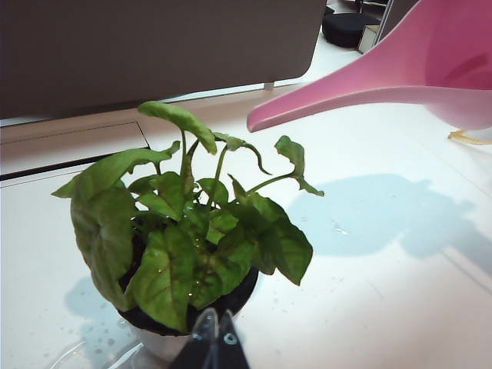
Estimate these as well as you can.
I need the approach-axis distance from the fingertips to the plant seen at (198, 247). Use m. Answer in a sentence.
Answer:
The forward distance from the fingertips along the gripper's pointing direction to the plant seen at (198, 247) is 0.113 m.
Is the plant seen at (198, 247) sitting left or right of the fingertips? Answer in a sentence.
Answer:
The plant seen at (198, 247) is positioned to the gripper's left.
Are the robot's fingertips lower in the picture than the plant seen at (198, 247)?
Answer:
Yes.
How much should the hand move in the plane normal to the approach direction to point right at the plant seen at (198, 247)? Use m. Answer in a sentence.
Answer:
Aligning the claw with the plant seen at (198, 247) in the gripper's own frame takes 0.027 m to the left and 0.066 m down.
